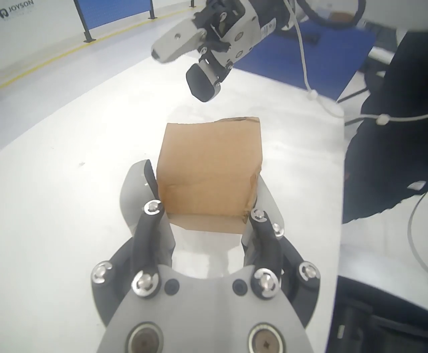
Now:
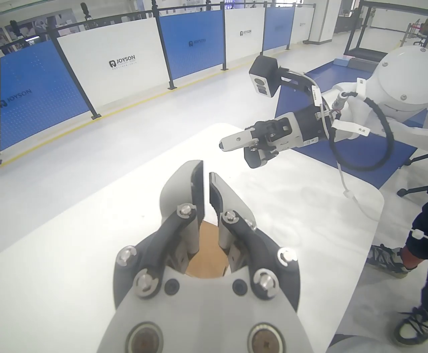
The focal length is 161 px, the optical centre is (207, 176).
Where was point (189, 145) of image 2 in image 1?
[128, 76]
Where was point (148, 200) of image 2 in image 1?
[85, 144]
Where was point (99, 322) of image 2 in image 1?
[52, 314]
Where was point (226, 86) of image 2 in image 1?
[158, 37]
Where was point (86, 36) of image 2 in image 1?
out of view
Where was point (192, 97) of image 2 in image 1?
[118, 50]
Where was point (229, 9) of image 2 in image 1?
out of view
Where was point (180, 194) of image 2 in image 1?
moved
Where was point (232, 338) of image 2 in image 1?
on the gripper
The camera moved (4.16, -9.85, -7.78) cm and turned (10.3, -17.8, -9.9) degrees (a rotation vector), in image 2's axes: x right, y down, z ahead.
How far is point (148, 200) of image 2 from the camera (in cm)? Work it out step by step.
In image 1: (85, 144)
Lens distortion: too large to triangulate
Estimated depth: about 43.7 cm
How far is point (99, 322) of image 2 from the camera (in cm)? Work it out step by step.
In image 1: (52, 314)
Lens distortion: too large to triangulate
Estimated depth: about 25.9 cm
